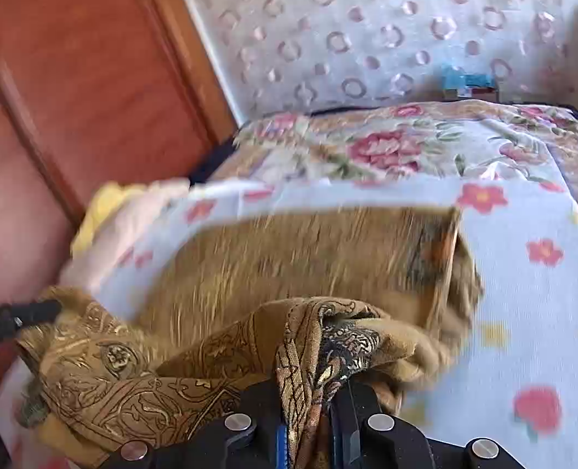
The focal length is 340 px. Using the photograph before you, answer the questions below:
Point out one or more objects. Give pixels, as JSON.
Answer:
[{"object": "red-brown wardrobe", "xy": [9, 92]}]

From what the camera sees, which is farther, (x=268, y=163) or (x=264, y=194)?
(x=268, y=163)

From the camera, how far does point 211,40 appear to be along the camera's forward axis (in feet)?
6.797

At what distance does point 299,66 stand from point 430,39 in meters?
0.834

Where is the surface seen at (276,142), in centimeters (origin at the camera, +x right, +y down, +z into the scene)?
(-5.4, -37.5, 134.6)

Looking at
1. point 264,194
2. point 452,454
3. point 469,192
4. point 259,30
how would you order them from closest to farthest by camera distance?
point 452,454 → point 469,192 → point 264,194 → point 259,30

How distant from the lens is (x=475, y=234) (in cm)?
26.9

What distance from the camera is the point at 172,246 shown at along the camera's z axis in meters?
0.429

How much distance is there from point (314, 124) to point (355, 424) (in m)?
1.421

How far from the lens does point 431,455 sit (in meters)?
0.059

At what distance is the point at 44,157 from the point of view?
82.4 centimetres

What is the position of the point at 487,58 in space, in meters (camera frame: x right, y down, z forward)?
(1.067, -1.022, 1.475)

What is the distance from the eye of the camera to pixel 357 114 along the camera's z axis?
1.348 meters

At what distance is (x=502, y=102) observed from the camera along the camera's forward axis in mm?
1454

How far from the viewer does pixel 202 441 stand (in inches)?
2.65

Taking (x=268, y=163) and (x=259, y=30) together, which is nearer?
(x=268, y=163)

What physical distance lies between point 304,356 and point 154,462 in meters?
0.057

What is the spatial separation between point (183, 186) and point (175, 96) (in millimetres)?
908
